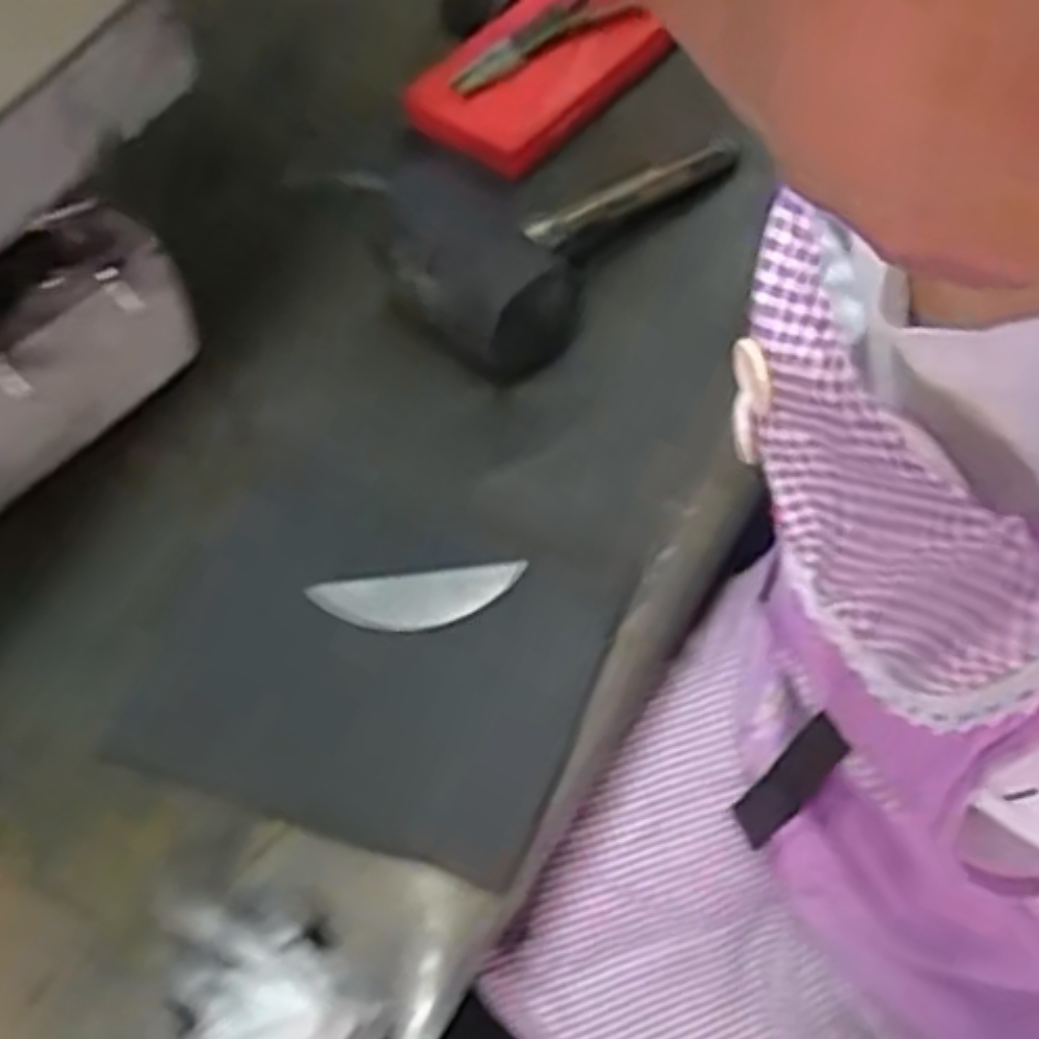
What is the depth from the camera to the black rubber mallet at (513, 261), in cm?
70.3
